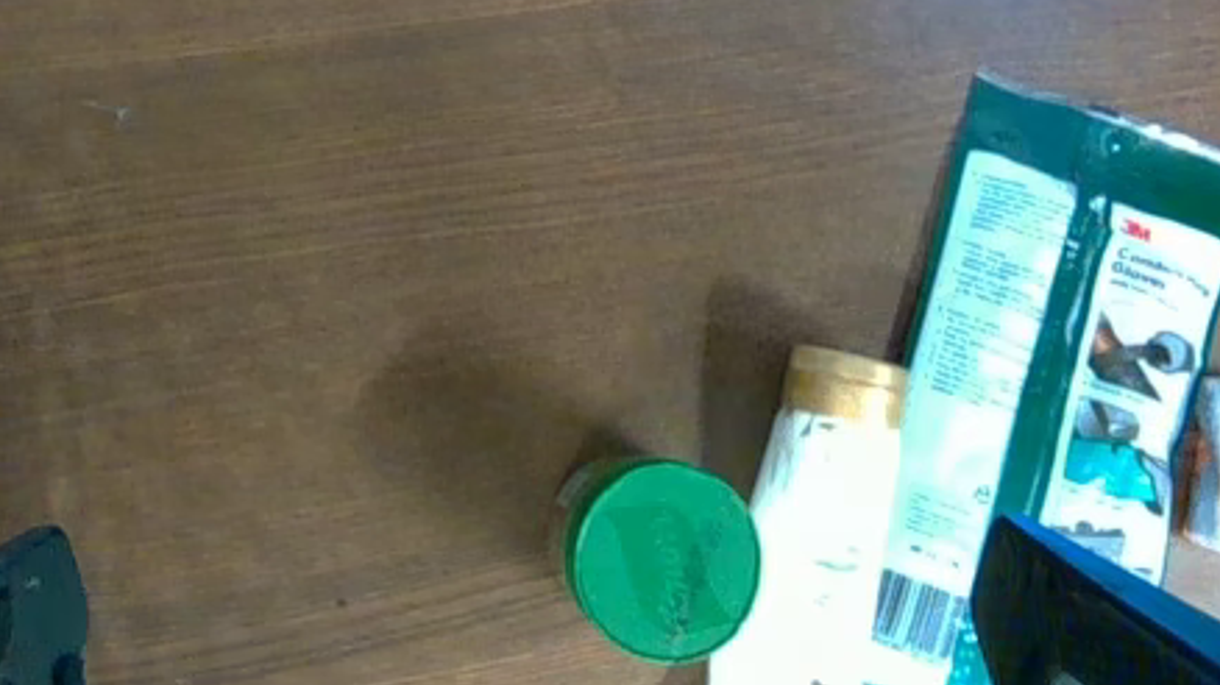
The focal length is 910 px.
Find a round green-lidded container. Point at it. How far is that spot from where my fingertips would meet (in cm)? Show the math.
Where the fingertips would meet: at (524, 573), depth ~ 9.5 cm
Round green-lidded container: at (658, 544), depth ~ 30.8 cm
Ahead = object depth - fingertip depth = 30.8 - 9.5 = 21.3 cm
Right of the fingertips ~ 4.4 cm
Down from the fingertips ~ 6.6 cm
Straight-line distance = sqrt(ahead**2 + right**2 + down**2) = sqrt(21.3**2 + 4.4**2 + 6.6**2) = 22.7 cm
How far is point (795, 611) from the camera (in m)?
0.360
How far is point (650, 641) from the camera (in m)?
0.305
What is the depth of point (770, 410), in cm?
40.4
